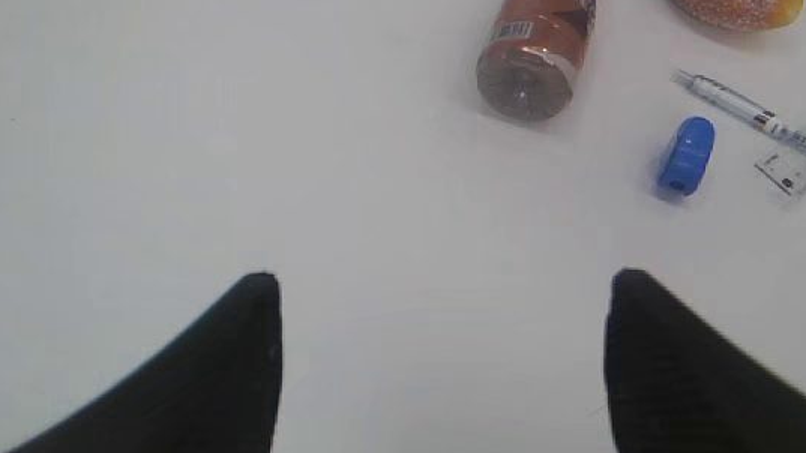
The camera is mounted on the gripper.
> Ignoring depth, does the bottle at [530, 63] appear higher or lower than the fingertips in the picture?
The bottle at [530, 63] is higher in the picture.
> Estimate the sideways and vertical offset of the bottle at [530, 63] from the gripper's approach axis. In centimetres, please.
To center the bottle at [530, 63] on the tool axis, the gripper moves 5.0 centimetres right and 3.7 centimetres down.
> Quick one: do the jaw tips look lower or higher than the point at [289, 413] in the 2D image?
The jaw tips are higher in the 2D image.
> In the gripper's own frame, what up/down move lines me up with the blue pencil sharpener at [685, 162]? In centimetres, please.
The up/down move of the end effector in its own frame that lines it up with the blue pencil sharpener at [685, 162] is 8.4 centimetres down.
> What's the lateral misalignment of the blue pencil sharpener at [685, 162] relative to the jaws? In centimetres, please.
13.0 centimetres right to line up with the blue pencil sharpener at [685, 162].
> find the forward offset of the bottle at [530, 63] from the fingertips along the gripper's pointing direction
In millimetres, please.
About 285 millimetres along the axis.
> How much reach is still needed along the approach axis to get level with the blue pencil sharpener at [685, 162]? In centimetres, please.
25.8 centimetres along the approach axis.
